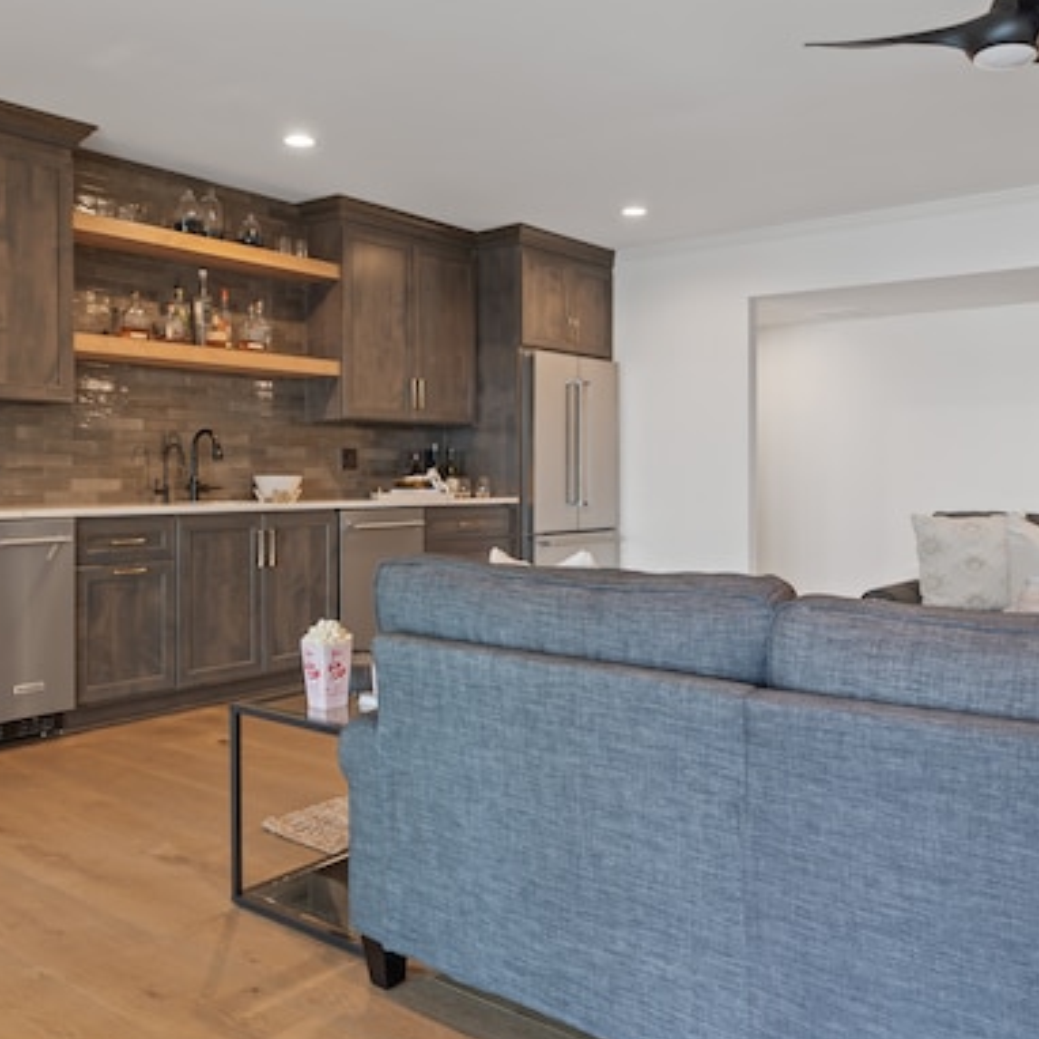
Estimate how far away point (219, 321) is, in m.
5.05
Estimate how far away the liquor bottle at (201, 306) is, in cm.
490.2
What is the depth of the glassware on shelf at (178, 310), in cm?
487.9
